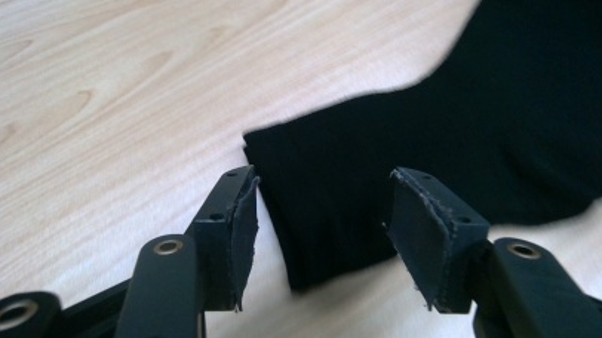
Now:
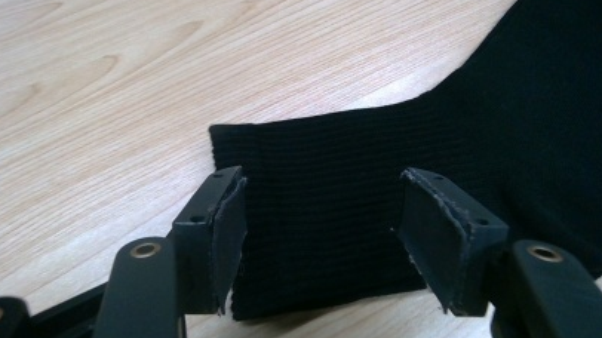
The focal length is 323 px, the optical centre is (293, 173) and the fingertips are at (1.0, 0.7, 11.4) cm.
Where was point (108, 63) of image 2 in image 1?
[83, 98]
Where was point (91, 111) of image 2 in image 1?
[69, 148]
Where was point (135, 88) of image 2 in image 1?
[112, 121]
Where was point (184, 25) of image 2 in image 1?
[155, 56]
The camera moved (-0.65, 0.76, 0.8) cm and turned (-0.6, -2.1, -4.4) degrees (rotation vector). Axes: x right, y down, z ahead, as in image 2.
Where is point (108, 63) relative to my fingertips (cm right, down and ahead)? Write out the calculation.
Same point in image 1: (83, 98)
Lens distortion: small
Corrected for the turn = (83, 98) rotated by (0.6, 2.1, 4.4) degrees = (105, 81)
Parallax in y = 81 - 63 = 18 px
Pixels from centre = 81 - 173 = -92 px
Depth = (focal length * move down - pixels from centre * move ahead) / parallax = (323 * 0.76 - (-92) * 0.8) / 18 = (245.48 - (-73.6)) / 18 = 319.08 / 18 = 17.7 cm
Right of the camera = (x - centre x) * depth / focal length = (108 - 293) * 17.7 / 323 = -10.1 cm
Down from the camera = (y - centre y) * depth / focal length = (63 - 173) * 17.7 / 323 = -6.0 cm
From the fingertips = (right, down, depth) - fingertips = (-10.1, -6.0, 17.7) - (1.0, 0.7, 11.4) = (-11.1, -6.7, 6.3) cm
If I closed now, would that point be between the fingertips? no
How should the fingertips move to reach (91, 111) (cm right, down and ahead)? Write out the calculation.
Same point in image 1: (69, 148)
Lens distortion: small
Corrected for the turn = (69, 148) rotated by (0.6, 2.1, 4.4) degrees = (88, 129)
Parallax in y = 129 - 111 = 18 px
Pixels from centre = 129 - 173 = -44 px
Depth = (focal length * move down - pixels from centre * move ahead) / parallax = (323 * 0.76 - (-44) * 0.8) / 18 = (245.48 - (-35.2)) / 18 = 280.68 / 18 = 15.6 cm
Right of the camera = (x - centre x) * depth / focal length = (91 - 293) * 15.6 / 323 = -9.8 cm
Down from the camera = (y - centre y) * depth / focal length = (111 - 173) * 15.6 / 323 = -3.0 cm
From the fingertips = (right, down, depth) - fingertips = (-9.8, -3.0, 15.6) - (1.0, 0.7, 11.4) = (-10.8, -3.7, 4.2) cm
If I closed now, would that point be between the fingertips? no
